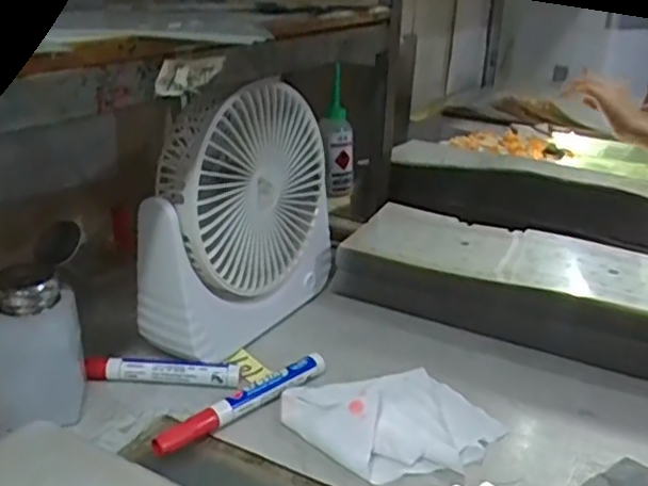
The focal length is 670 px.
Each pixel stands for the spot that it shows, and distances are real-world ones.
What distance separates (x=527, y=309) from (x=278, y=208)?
0.717ft

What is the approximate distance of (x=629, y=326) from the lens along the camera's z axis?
50.4cm

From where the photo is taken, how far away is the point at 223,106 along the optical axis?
46.4cm

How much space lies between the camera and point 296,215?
0.57 metres

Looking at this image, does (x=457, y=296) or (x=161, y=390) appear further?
(x=457, y=296)

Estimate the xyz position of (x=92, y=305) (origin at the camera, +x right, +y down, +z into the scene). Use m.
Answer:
(-0.203, 0.055, 0.586)

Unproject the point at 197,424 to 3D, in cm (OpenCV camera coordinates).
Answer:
(-8.2, 11.8, 43.3)

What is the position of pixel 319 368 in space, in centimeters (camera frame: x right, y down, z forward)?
(-0.4, 9.5, 51.0)

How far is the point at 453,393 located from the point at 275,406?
0.13 meters

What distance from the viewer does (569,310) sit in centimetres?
52.7

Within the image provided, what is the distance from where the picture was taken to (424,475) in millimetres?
415

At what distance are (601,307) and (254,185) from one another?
0.28m

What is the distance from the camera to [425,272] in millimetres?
576

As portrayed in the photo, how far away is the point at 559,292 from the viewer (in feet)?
1.72

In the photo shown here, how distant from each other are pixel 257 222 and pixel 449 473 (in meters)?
0.23

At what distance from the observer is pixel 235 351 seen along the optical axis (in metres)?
0.52

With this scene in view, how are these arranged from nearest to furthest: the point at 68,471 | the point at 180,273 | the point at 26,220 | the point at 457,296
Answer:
the point at 68,471, the point at 180,273, the point at 457,296, the point at 26,220

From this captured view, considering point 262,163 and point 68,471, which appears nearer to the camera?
point 68,471

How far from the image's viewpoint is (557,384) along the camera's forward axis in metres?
0.52

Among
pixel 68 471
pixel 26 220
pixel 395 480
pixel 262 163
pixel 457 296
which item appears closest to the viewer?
pixel 68 471

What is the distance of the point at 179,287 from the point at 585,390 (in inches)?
12.39

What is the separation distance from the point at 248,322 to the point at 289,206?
0.341 feet

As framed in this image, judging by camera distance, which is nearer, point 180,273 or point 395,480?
point 395,480
